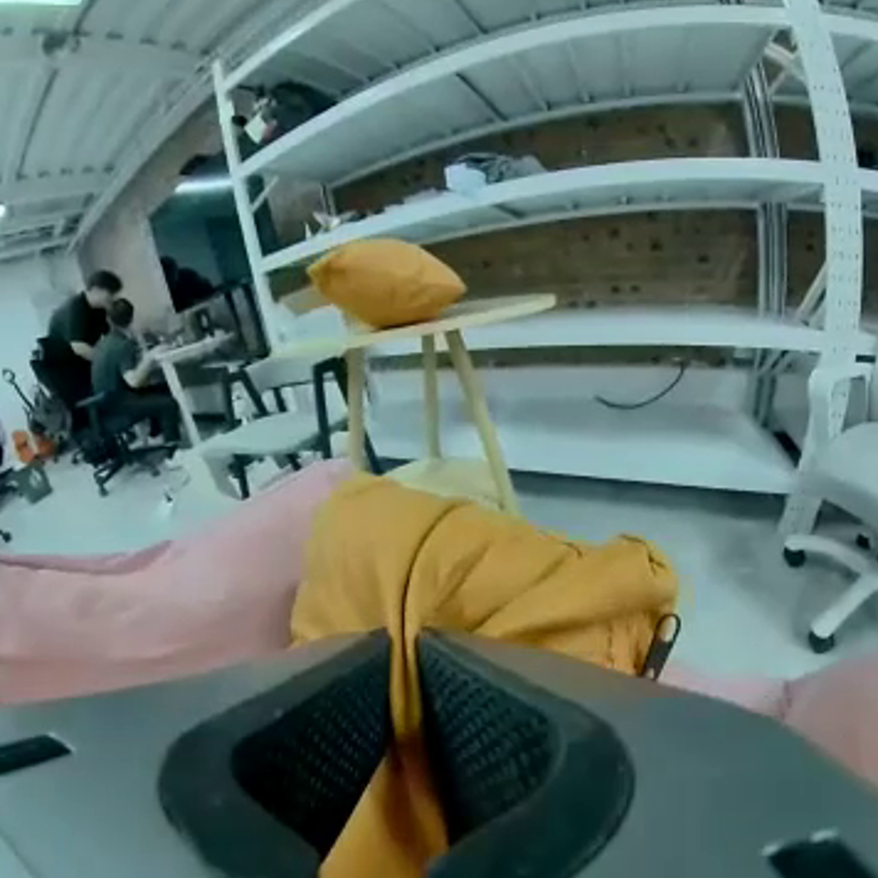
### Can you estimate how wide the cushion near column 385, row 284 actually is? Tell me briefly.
Something like 5 in.

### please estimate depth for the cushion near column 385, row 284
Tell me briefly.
About 18 in from the camera.

